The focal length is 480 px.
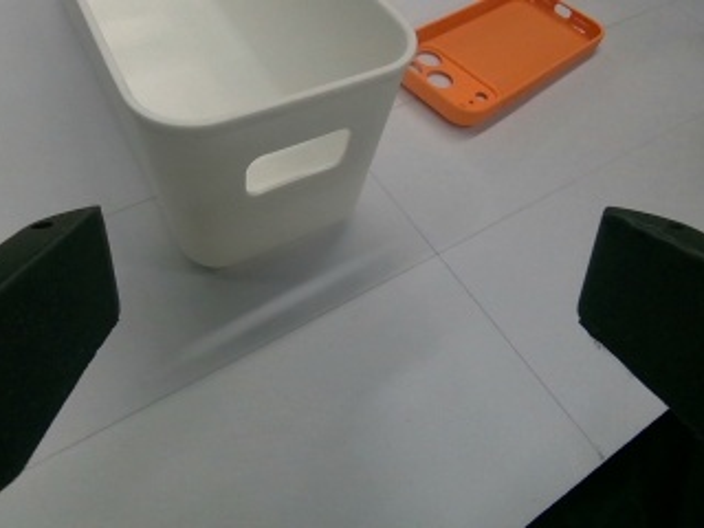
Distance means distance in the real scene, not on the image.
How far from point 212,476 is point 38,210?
147mm

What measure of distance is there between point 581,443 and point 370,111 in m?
0.154

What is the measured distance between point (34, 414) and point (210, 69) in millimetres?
254

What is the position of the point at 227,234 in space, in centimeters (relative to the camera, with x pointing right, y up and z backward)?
(-4.9, 1.2, -18.4)

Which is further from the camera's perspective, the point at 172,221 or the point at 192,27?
the point at 192,27

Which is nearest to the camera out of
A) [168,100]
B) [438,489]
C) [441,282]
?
[438,489]

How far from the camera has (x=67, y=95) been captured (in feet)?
0.820

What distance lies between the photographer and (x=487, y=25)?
332 mm

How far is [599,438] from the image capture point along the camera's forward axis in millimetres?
199

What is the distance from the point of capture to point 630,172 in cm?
28.1

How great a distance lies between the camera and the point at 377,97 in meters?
0.160

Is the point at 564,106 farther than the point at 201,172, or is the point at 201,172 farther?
the point at 564,106

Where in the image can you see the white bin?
[251,108]

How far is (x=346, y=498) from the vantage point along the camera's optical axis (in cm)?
17.2

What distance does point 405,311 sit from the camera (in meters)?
0.215

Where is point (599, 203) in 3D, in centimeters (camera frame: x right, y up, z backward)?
(13.2, 3.3, -26.6)

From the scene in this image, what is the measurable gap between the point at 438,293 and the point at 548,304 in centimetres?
5.2

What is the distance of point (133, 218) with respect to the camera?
0.218 meters
